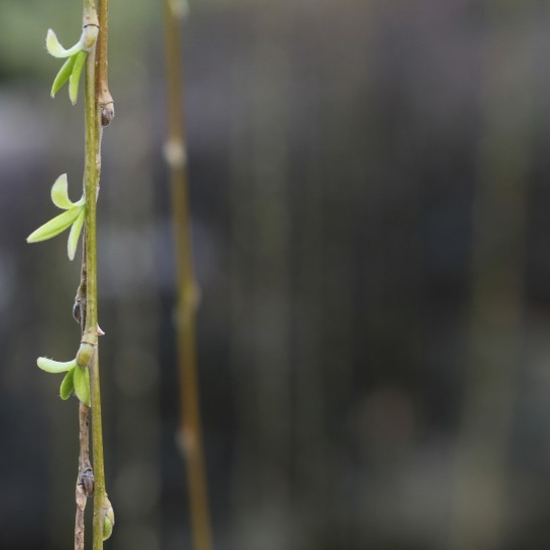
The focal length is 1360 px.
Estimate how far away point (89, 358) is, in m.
0.258
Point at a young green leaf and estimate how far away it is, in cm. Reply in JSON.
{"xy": [54, 226], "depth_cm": 26.9}
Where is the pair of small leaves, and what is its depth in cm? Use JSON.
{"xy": [63, 219], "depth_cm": 26.9}
